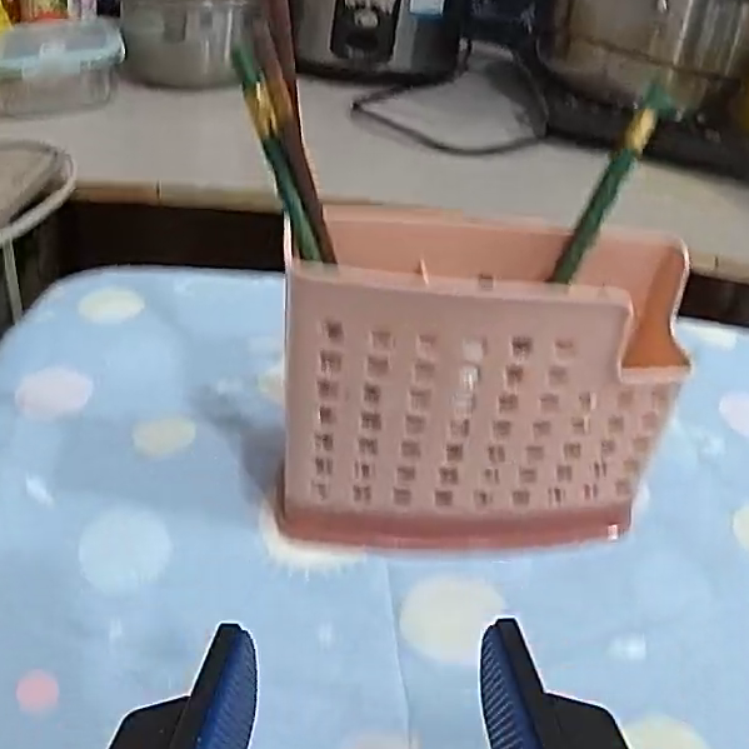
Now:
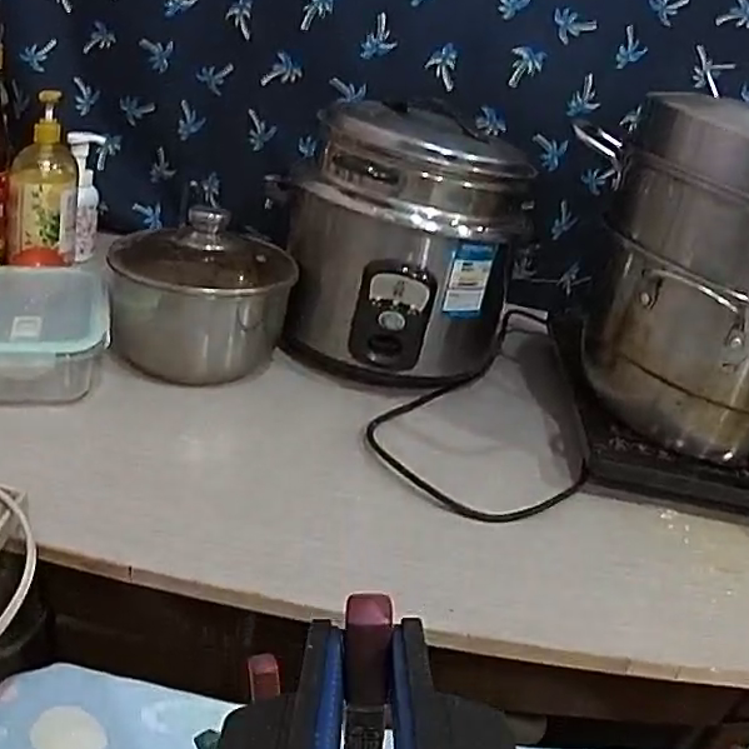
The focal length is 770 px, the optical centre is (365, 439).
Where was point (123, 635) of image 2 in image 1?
hidden
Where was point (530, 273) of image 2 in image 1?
[492, 11]
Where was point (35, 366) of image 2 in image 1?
[63, 72]
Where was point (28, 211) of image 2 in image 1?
out of view
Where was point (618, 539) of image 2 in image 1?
[582, 172]
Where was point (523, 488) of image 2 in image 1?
[494, 139]
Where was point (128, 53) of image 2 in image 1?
out of view
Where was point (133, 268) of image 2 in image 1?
out of view
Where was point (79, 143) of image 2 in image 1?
out of view
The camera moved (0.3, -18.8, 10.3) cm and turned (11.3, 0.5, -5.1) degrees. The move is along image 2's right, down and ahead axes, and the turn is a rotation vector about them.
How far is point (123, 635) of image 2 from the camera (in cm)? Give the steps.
Match in image 1: hidden, so can't triangulate
Depth by eye ≈ 63.8 cm
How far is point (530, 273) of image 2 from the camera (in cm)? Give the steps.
Match in image 1: (492, 11)
Lens distortion: too large to triangulate
Depth by eye ≈ 100.8 cm
